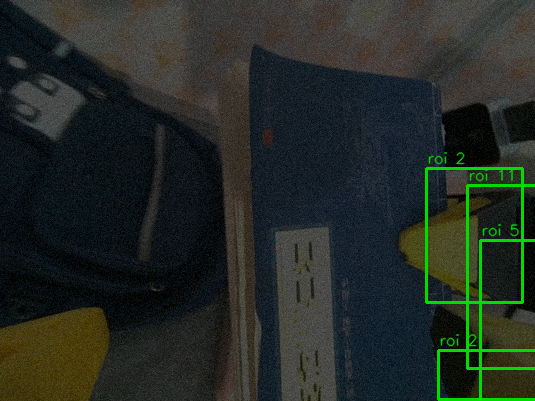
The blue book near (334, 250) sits 0.07 meters from the gripper's fingertips.
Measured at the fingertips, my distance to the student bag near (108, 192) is 0.29 meters.
